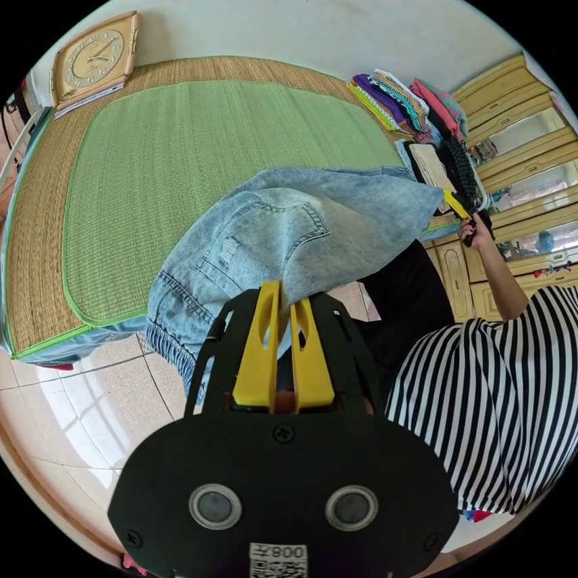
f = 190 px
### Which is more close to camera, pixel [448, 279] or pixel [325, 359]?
Going with pixel [325, 359].

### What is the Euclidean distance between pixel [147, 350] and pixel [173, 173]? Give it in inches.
That's roughly 32.5in.

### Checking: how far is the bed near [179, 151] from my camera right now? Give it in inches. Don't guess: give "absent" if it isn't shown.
The bed near [179, 151] sits about 12.8in away.

